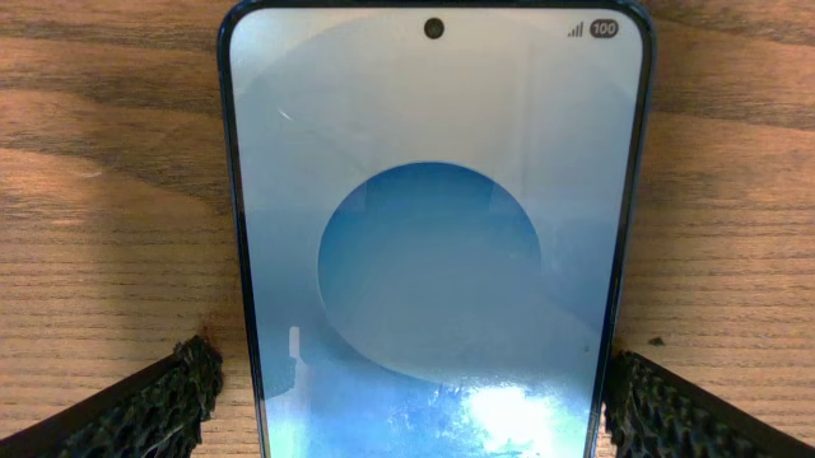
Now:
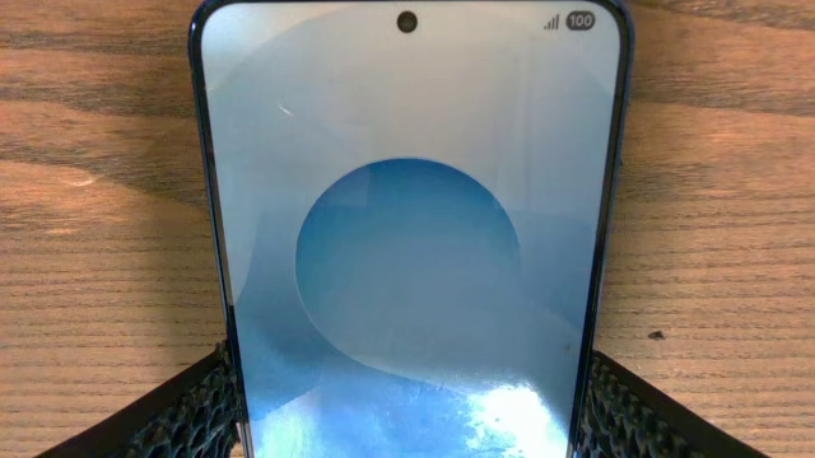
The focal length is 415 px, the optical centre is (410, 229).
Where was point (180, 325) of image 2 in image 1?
[183, 319]
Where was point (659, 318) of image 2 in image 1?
[659, 325]
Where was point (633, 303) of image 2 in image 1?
[634, 309]
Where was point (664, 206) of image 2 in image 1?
[667, 214]
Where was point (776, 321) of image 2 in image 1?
[774, 330]
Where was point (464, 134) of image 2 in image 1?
[475, 136]
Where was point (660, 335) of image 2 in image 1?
[660, 341]
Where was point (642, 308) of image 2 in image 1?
[643, 314]
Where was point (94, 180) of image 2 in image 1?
[104, 171]
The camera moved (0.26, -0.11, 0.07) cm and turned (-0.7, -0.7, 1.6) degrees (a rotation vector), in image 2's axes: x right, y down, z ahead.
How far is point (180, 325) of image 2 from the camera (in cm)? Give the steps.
Match in image 1: (183, 319)
Lens distortion: small
Without the rotation = (183, 319) rotated by (0.7, 0.7, -1.6) degrees = (193, 319)
Shift in x = 193 - 180 = 13 px
Pixels from centre = 193 - 410 = -217 px
Depth = (focal length * move right - pixels from centre * move ahead) / shift = (415 * 0.26 - (-217) * 0.07) / 13 = (107.9 - (-15.19)) / 13 = 123.09 / 13 = 9.5 cm
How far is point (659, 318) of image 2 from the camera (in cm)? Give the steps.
Match in image 1: (659, 325)
Lens distortion: small
Without the rotation = (659, 325) rotated by (0.7, 0.7, -1.6) degrees = (668, 313)
Shift in x = 668 - 659 = 9 px, too small to triangulate
Depth: about 9.2 cm
